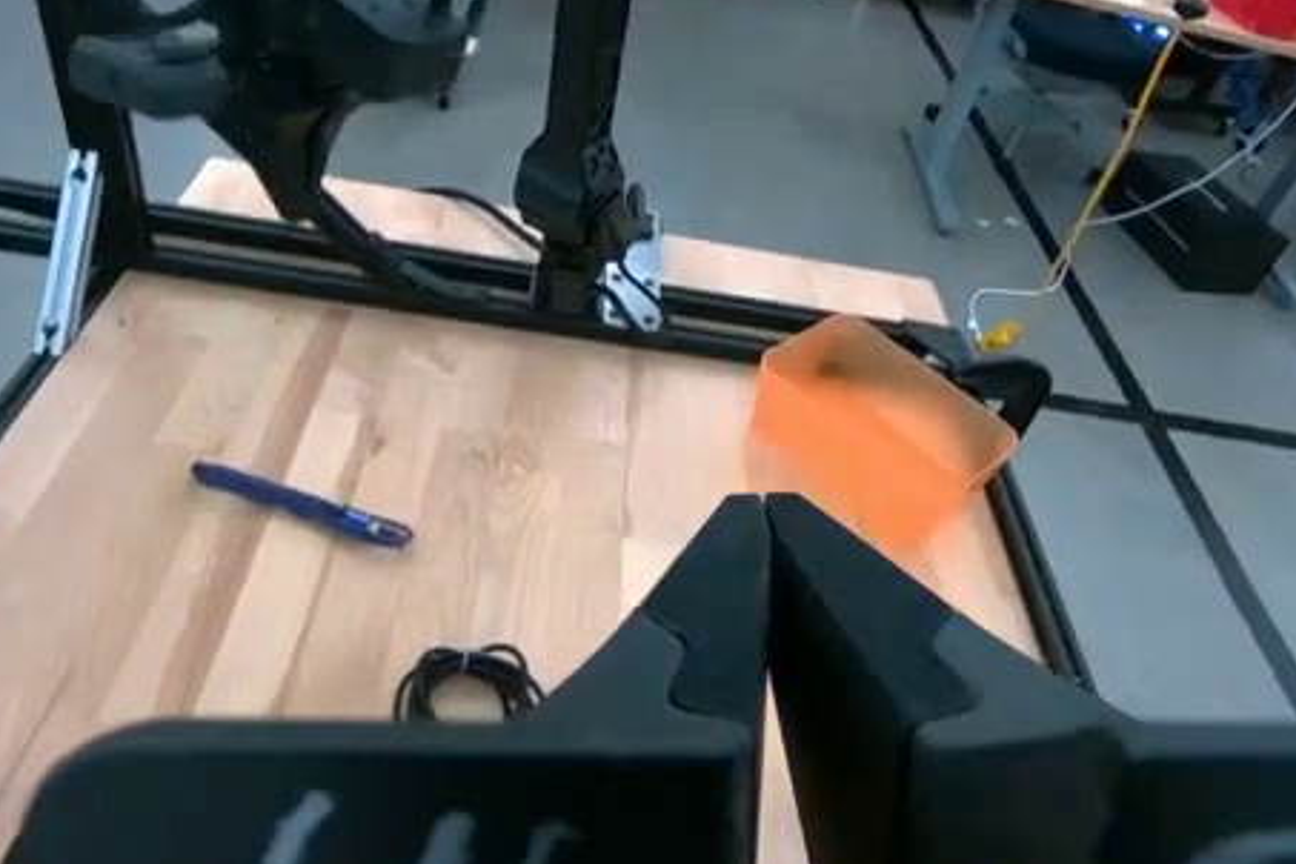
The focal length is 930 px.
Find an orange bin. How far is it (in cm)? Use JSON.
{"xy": [856, 384], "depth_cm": 80.2}
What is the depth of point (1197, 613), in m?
1.834
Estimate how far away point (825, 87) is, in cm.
342.4
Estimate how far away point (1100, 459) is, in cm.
213.0
